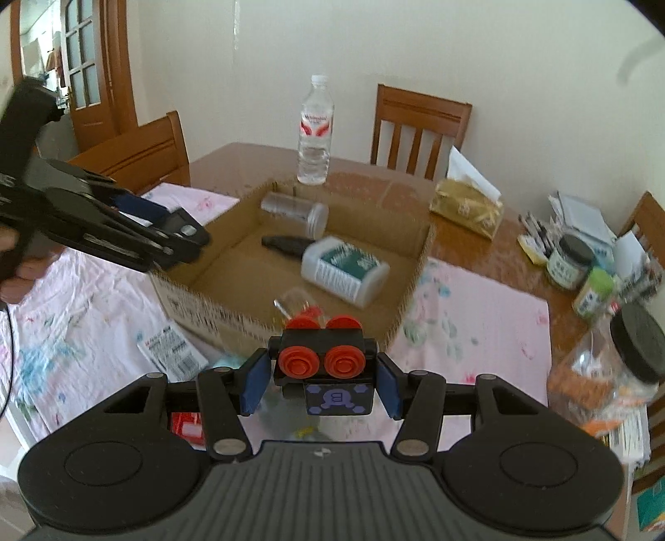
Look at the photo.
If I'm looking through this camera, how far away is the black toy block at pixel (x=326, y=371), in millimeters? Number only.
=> 119
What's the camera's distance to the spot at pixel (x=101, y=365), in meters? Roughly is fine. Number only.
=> 0.28
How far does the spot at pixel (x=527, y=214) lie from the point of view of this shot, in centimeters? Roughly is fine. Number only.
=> 56
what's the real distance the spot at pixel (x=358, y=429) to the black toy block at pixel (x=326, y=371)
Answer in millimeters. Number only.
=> 171
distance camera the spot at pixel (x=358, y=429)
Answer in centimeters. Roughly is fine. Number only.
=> 26
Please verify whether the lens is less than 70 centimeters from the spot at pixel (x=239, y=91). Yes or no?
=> No.
